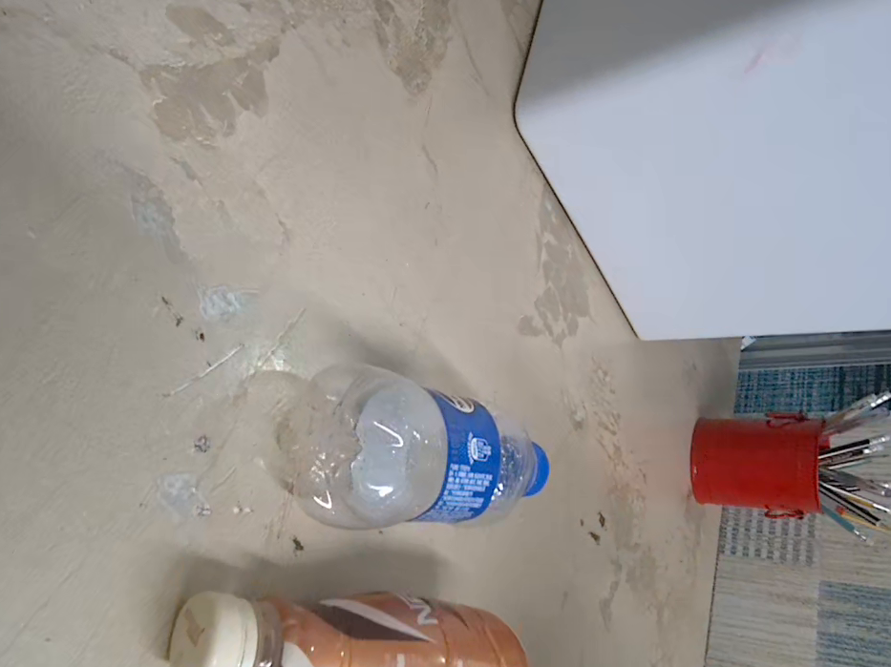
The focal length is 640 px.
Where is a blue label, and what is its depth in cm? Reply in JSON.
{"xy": [471, 484], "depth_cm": 27.6}
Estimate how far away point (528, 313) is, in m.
0.430
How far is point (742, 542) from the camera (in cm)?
83.3
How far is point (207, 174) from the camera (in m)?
0.243
